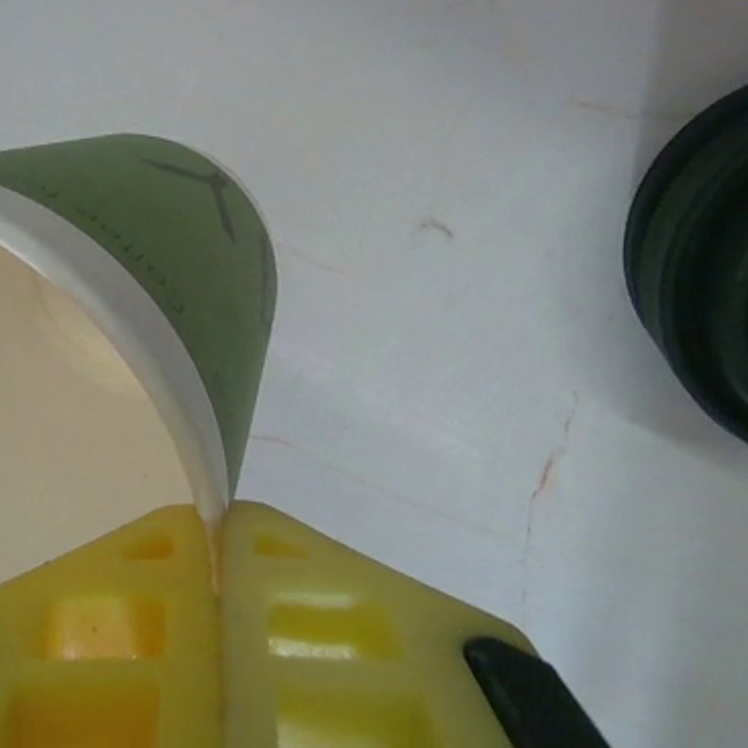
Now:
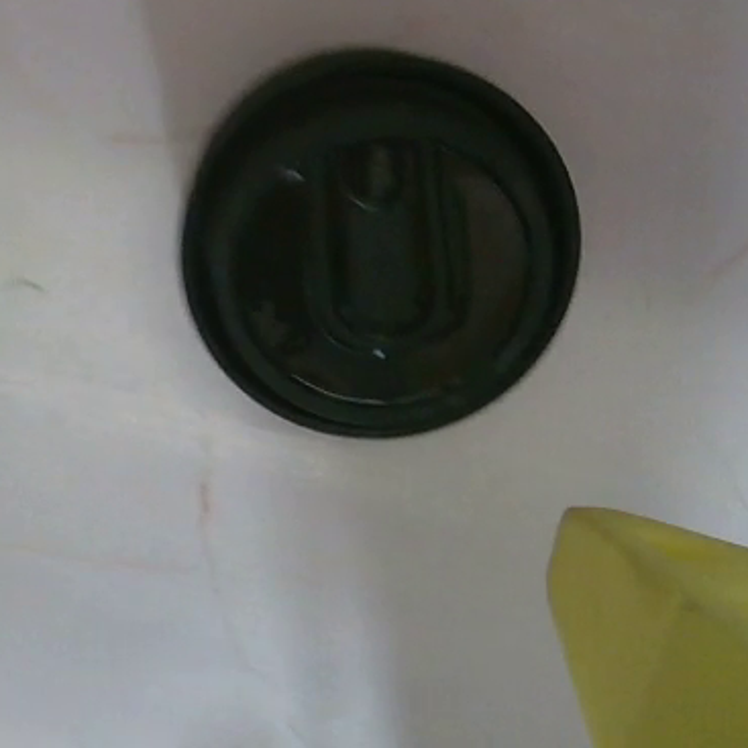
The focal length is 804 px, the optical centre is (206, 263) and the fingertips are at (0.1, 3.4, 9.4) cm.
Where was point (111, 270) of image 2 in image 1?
[532, 231]
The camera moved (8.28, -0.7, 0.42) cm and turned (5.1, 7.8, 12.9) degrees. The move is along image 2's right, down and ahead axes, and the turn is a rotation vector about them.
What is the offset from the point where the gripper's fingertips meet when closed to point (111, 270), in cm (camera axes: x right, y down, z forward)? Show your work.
Match in image 1: (532, 231)
Lens distortion: small
With the camera's turn undone = (532, 231) rotated by (-5.1, -7.8, -12.9) degrees = (404, 245)
Parallax in x = 404 − 111 = 293 px
Pixels from centre = 404 − 206 = 198 px
Depth = (focal length × move right − pixels from centre × move ahead) / parallax = (804 × 8.28 − 198 × 0.42) / 293 = (6657.12 − 83.16) / 293 = 6573.96 / 293 = 22.4 cm
Right of the camera = (x − centre x) × depth / focal length = (111 − 206) × 22.4 / 804 = -2.6 cm
Down from the camera = (y − centre y) × depth / focal length = (270 − 263) × 22.4 / 804 = 0.2 cm
From the fingertips = (right, down, depth) − fingertips = (-2.6, 0.2, 22.4) − (0.1, 3.4, 9.4) = (-2.7, -3.2, 13.0) cm
Is that point where the fingertips would close? no
